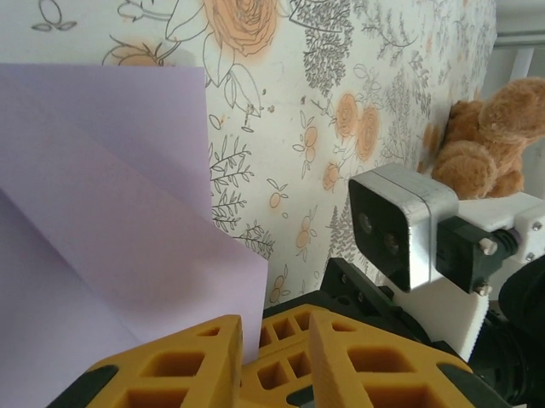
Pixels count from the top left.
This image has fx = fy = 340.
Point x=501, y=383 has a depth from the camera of 16.0 centimetres.
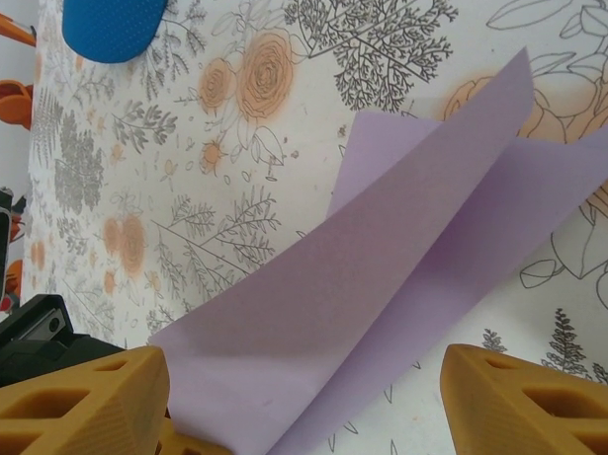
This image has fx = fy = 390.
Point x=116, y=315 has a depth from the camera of 31.0 centimetres.
